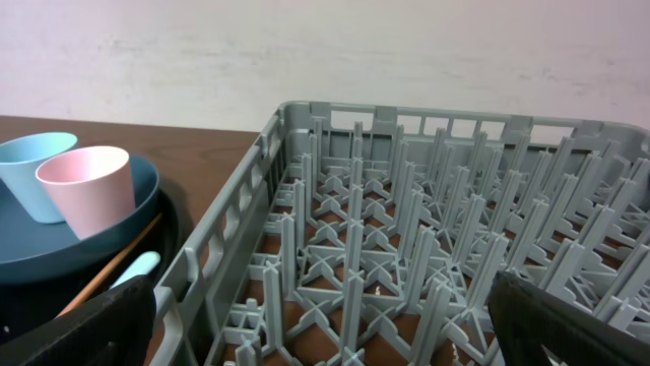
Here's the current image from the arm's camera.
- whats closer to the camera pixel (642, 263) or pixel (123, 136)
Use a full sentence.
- Of pixel (642, 263) and pixel (123, 136), nearest the camera position is pixel (642, 263).
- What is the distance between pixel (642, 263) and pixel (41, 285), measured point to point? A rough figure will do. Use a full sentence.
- A straight line from pixel (642, 263) to pixel (41, 285) would be 19 inches long.
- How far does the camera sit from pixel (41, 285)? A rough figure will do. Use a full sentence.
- From the viewpoint of this photo, pixel (41, 285) is 12 inches away.
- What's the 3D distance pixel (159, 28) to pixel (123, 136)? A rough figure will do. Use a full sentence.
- A straight line from pixel (159, 28) to pixel (123, 136) would be 8 inches long.
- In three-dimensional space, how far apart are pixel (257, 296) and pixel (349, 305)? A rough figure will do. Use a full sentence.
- The Euclidean distance from pixel (257, 296) to pixel (349, 305) measures 4 inches.
